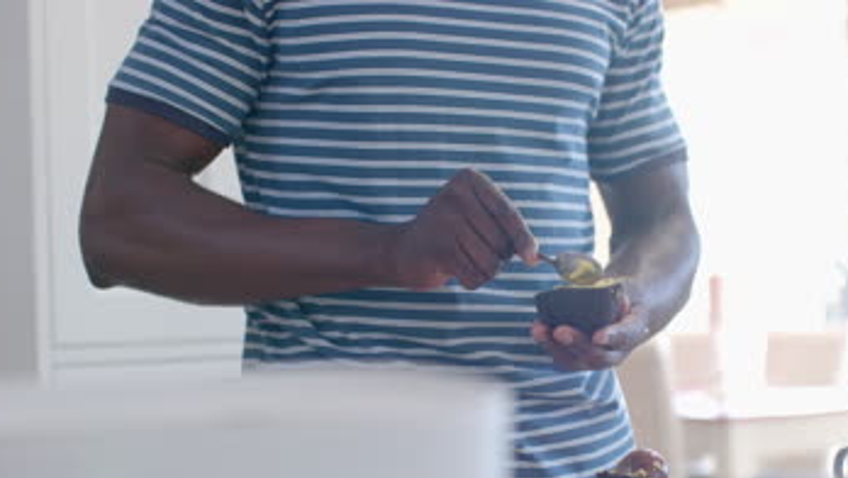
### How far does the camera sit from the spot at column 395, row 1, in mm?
I'd say 2367mm.

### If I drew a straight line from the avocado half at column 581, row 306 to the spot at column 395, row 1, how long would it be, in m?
Roughly 0.371m.

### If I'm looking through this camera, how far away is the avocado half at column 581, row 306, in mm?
That's 2282mm.

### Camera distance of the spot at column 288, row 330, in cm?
242.4cm, roughly.

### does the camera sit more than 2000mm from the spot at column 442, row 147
yes

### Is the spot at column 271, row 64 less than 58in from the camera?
no

